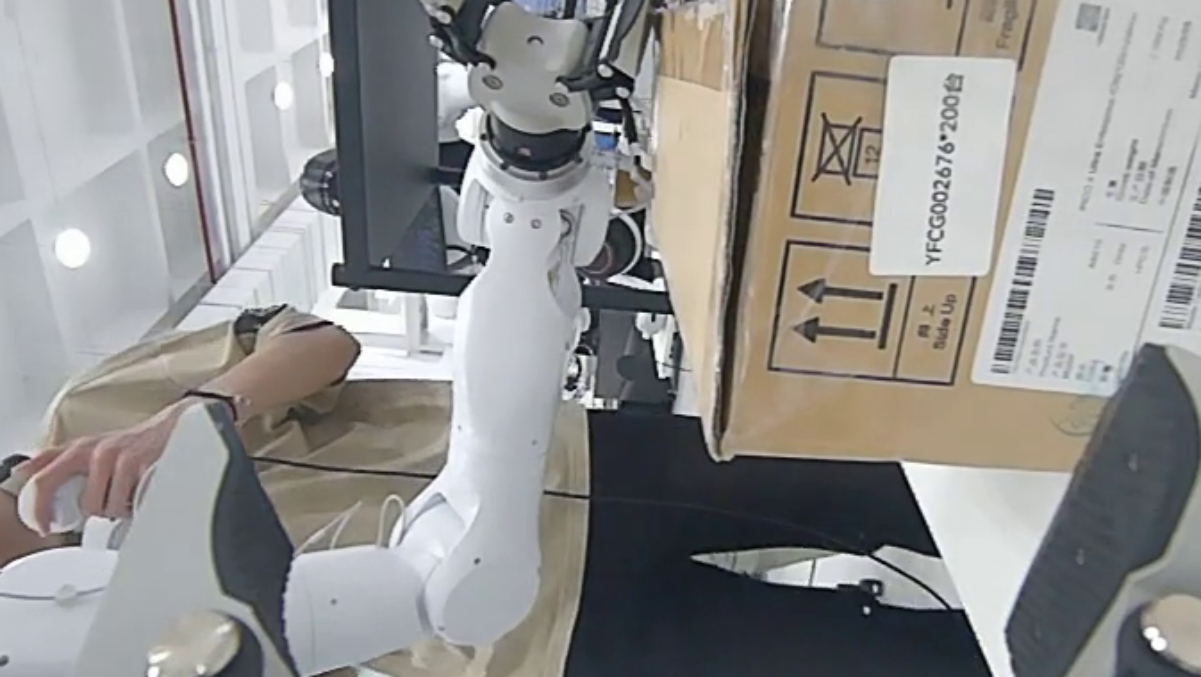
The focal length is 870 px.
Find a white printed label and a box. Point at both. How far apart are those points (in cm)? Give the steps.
White printed label: pixel (934, 186), depth ≈ 20.3 cm
Box: pixel (1053, 61), depth ≈ 19.4 cm
Difference across the image ≈ 3.8 cm
Depth difference = 20.3 − 19.4 = 0.9 cm
Straight-line distance = √(difference across the image² + depth difference²) = √(3.8² + 0.9²) = 3.9 cm
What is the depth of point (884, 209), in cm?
20.5
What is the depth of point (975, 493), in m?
0.441
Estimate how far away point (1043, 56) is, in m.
0.194
